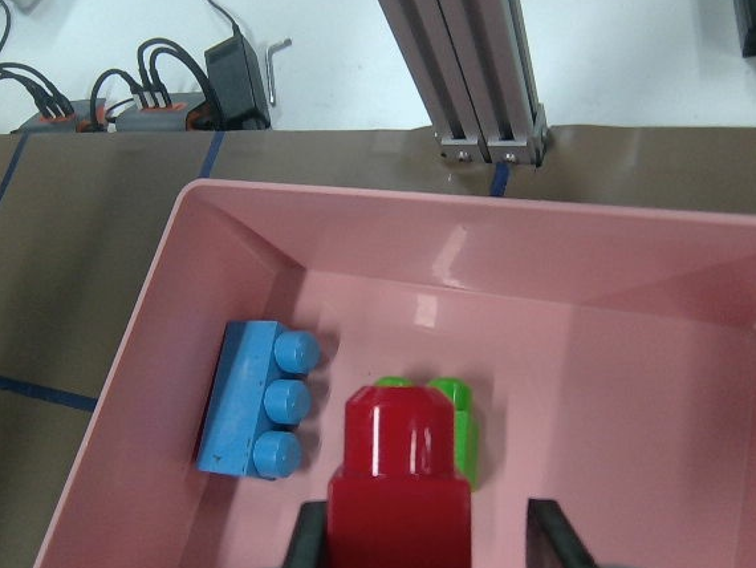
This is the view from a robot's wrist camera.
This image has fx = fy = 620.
Q: Is the gap between the fingertips and the light-blue block at pixel (260, 401) smaller than 10 cm?
A: no
Q: Find the depth of the red block at pixel (398, 527).
A: 13.5 cm
Q: What lateral and vertical jog brings the TCP onto the line toward the red block at pixel (398, 527)?
A: 0.8 cm to the left, 1.3 cm up
